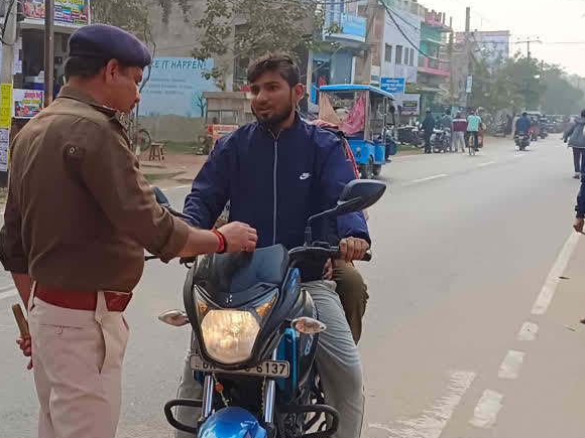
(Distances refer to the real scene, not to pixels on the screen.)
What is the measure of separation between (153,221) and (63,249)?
275mm

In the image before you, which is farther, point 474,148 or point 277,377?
point 474,148

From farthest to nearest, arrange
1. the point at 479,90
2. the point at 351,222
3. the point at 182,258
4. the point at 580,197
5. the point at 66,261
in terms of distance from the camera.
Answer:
the point at 479,90 > the point at 580,197 > the point at 351,222 > the point at 182,258 > the point at 66,261

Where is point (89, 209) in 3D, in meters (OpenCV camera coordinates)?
(-0.58, -0.03, 2.44)

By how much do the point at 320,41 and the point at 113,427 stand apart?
32466 mm

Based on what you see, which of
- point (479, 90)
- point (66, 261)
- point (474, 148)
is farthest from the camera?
point (479, 90)

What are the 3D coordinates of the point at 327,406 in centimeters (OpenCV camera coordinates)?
(12, 68, 320)

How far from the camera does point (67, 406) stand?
8.23ft

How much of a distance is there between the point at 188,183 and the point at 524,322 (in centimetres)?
1285

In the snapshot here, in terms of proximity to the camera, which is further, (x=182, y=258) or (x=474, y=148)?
(x=474, y=148)

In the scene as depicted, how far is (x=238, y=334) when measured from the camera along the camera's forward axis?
9.04 feet

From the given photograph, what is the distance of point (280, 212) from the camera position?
11.5 feet

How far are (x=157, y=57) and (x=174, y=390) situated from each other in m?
31.7

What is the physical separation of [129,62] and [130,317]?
14.2ft

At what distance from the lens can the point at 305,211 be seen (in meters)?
3.52

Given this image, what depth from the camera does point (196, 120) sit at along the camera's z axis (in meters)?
34.6

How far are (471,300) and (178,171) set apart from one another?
1496cm

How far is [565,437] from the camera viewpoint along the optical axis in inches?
190

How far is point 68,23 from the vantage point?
2052 cm

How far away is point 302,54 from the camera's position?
3671 cm

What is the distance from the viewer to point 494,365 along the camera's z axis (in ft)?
20.2

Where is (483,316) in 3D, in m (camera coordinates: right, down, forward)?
(1.58, 0.82, 7.58)

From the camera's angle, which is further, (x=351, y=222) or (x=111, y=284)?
(x=351, y=222)
